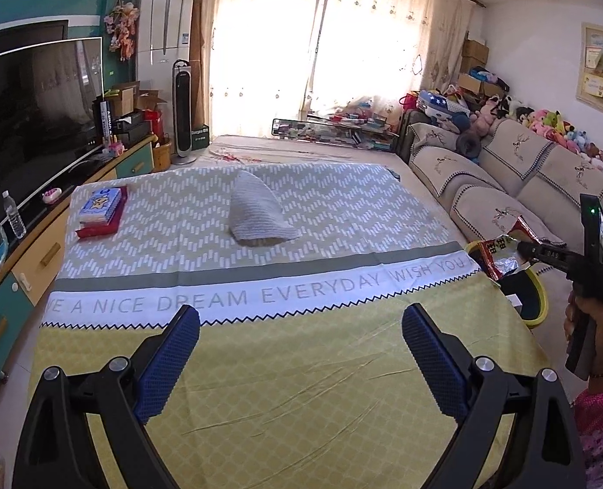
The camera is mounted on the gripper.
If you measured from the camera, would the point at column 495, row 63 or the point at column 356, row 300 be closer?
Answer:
the point at column 356, row 300
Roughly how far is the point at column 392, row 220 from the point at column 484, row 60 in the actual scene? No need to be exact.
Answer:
approx. 121 in
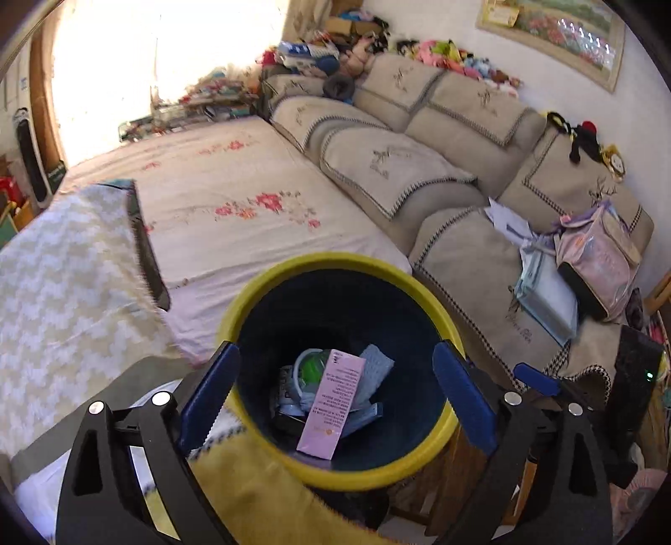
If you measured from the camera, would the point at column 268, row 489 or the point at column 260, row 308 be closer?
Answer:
the point at column 268, row 489
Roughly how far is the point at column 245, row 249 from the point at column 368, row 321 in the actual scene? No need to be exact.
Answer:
approx. 27 in
